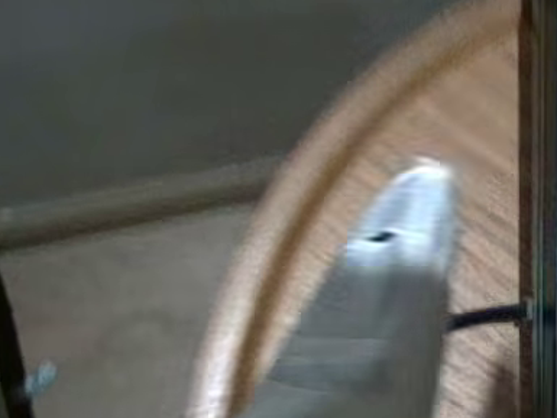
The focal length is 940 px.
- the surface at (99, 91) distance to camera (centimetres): 61
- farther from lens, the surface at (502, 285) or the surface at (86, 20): surface at (86, 20)
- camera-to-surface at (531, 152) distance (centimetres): 30
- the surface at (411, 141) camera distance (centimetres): 33
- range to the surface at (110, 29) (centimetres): 53
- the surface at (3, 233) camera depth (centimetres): 85
